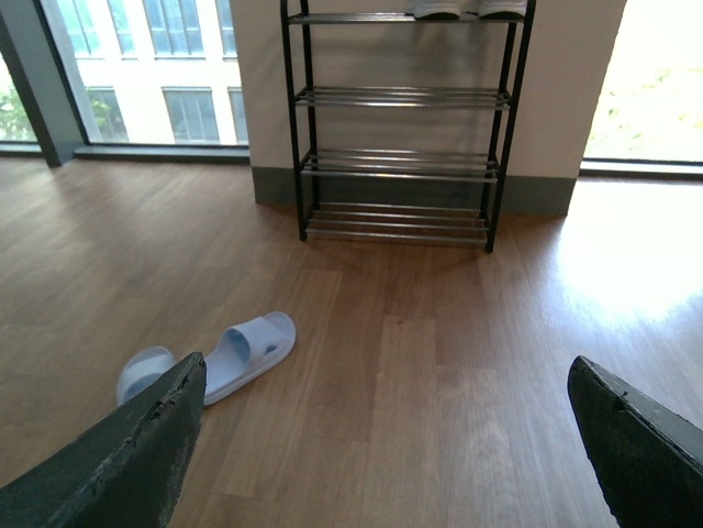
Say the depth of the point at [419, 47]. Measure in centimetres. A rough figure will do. 104 cm
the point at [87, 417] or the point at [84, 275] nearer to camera the point at [87, 417]
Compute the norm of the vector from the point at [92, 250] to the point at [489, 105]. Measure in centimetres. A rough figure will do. 105 cm
